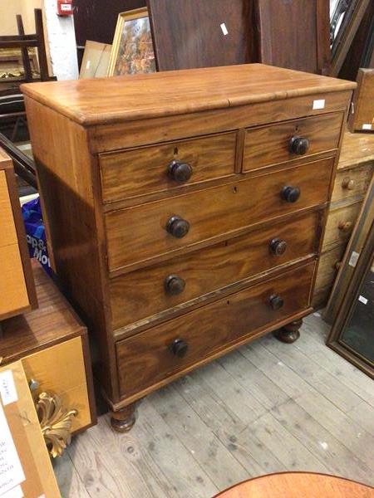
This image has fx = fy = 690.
From the viewpoint of this photo, the drawer front at pixel <212, 213> is 2.40 metres away.
From the look of it, the wooden top of chest at pixel <176, 91> is 2.30 metres from the camera.
Looking at the blue plastic bag and the second chest of drawers at pixel <185, 212>, the camera sits closer to the second chest of drawers.
